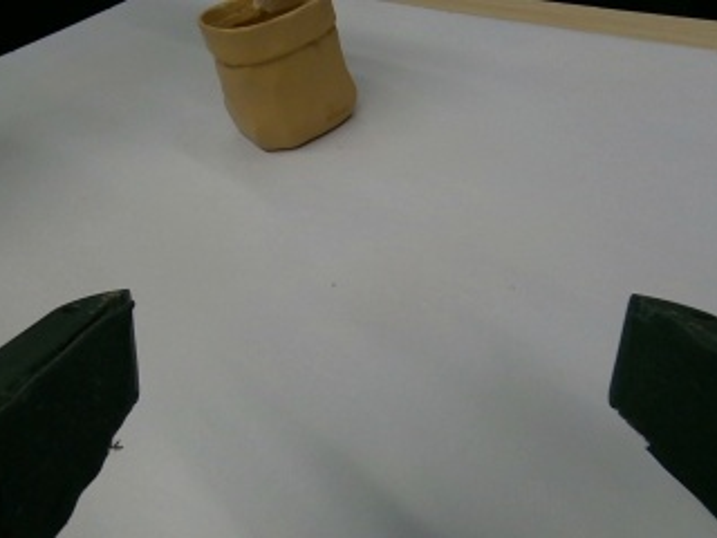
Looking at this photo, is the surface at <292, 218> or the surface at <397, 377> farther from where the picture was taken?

the surface at <292, 218>

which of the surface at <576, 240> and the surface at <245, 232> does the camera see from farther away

the surface at <245, 232>

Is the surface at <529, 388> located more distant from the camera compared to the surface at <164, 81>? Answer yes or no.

no

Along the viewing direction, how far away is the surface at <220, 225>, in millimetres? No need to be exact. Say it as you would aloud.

two hundred sixty-five millimetres

